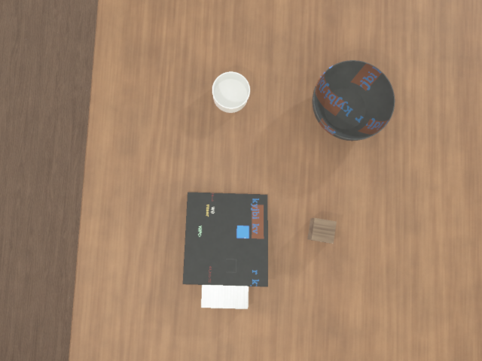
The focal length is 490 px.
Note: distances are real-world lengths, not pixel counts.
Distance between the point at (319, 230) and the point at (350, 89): 211 millimetres
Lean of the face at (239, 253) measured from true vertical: 77°
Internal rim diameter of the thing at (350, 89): 106 millimetres
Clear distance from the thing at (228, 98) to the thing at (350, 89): 86 millimetres
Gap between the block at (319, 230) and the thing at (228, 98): 182 millimetres
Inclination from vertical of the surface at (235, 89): 90°
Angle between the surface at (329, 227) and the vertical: 90°
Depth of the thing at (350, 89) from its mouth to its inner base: 48 millimetres
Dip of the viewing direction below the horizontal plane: 83°
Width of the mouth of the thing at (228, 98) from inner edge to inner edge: 50 millimetres
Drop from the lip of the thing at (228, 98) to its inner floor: 26 millimetres
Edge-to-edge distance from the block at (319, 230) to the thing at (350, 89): 110 millimetres
